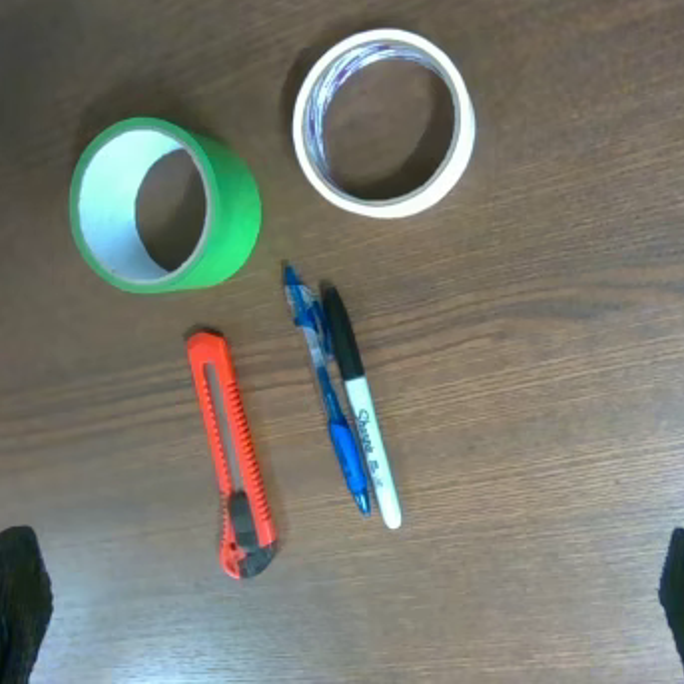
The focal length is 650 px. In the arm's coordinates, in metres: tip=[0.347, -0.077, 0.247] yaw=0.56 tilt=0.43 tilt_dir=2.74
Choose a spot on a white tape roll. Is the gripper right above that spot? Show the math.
White tape roll: at (377, 44)
Going straight down, the gripper lands at: (487, 351)
Offset right in the image ~ -0.056 m
Offset up in the image ~ 0.155 m
Image right, in the arm's axes = (cos(yaw), sin(yaw)) = (cos(0.56), sin(0.56)) = (0.847, 0.531)
Image up, in the arm's axes = (-sin(yaw), cos(yaw)) = (-0.531, 0.847)
Move = offset right * image right + offset up * image up = -0.056 * (0.847, 0.531) + 0.155 * (-0.531, 0.847) = (-0.130, 0.102) m
New position = tip + move = (0.347, -0.077) + (-0.130, 0.102) = (0.217, 0.025) m
Distance to move = sqrt((-0.130)**2 + 0.102**2) = 0.165 m
Lined up (within 0.02 m)? 0.165 >= 0.02, so no
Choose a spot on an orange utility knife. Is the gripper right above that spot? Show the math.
Orange utility knife: at (250, 535)
Going straight down, the gripper lands at: (487, 351)
Offset right in the image ~ -0.134 m
Offset up in the image ~ -0.113 m
Image right, in the arm's axes = (cos(yaw), sin(yaw)) = (cos(0.56), sin(0.56)) = (0.847, 0.531)
Image up, in the arm's axes = (-sin(yaw), cos(yaw)) = (-0.531, 0.847)
Move = offset right * image right + offset up * image up = -0.134 * (0.847, 0.531) + (-0.113) * (-0.531, 0.847) = (-0.053, -0.167) m
New position = tip + move = (0.347, -0.077) + (-0.053, -0.167) = (0.294, -0.244) m
Distance to move = sqrt((-0.053)**2 + (-0.167)**2) = 0.175 m
Lined up (within 0.02 m)? 0.175 >= 0.02, so no
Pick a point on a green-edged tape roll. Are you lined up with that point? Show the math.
Green-edged tape roll: at (130, 146)
Going straight down, the gripper lands at: (487, 351)
Offset right in the image ~ -0.191 m
Offset up in the image ~ 0.109 m
Image right, in the arm's axes = (cos(yaw), sin(yaw)) = (cos(0.56), sin(0.56)) = (0.847, 0.531)
Image up, in the arm's axes = (-sin(yaw), cos(yaw)) = (-0.531, 0.847)
Move = offset right * image right + offset up * image up = -0.191 * (0.847, 0.531) + 0.109 * (-0.531, 0.847) = (-0.220, -0.009) m
New position = tip + move = (0.347, -0.077) + (-0.220, -0.009) = (0.127, -0.086) m
Distance to move = sqrt((-0.220)**2 + (-0.009)**2) = 0.220 m
Lined up (within 0.02 m)? 0.220 >= 0.02, so no
